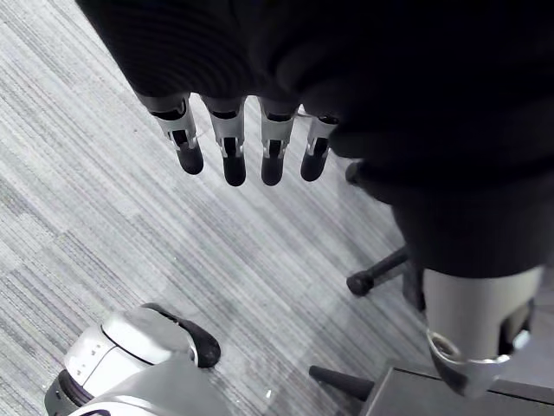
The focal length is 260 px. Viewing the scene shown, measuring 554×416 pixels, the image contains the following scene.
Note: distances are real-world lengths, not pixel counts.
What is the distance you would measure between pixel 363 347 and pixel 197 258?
48.1cm

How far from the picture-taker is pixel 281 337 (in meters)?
0.615

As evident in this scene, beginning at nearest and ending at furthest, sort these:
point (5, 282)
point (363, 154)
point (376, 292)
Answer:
point (363, 154)
point (5, 282)
point (376, 292)

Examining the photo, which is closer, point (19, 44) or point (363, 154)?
point (363, 154)

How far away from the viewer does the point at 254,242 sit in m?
0.643

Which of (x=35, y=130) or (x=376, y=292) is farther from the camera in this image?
(x=376, y=292)

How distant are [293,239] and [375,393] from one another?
36.5 cm

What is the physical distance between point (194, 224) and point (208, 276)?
12.5 centimetres

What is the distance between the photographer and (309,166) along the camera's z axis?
0.174 metres

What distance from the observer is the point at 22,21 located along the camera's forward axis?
0.578 m

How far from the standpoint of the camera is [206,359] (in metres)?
0.518

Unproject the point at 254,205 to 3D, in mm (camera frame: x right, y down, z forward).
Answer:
(-74, -28, 667)

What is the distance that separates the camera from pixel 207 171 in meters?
0.643

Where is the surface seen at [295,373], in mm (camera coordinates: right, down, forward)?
(27, 365, 608)

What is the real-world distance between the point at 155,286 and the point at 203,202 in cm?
21.0

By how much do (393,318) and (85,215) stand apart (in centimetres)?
79.6

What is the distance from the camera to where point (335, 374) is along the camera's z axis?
560 millimetres

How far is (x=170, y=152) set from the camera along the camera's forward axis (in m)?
0.622

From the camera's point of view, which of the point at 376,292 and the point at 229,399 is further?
the point at 376,292

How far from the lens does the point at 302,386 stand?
607 mm

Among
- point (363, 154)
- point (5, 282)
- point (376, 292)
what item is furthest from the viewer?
point (376, 292)

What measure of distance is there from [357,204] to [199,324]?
53.5 cm

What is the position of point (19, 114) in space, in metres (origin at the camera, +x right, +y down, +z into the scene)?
(-0.550, -0.212, 0.536)
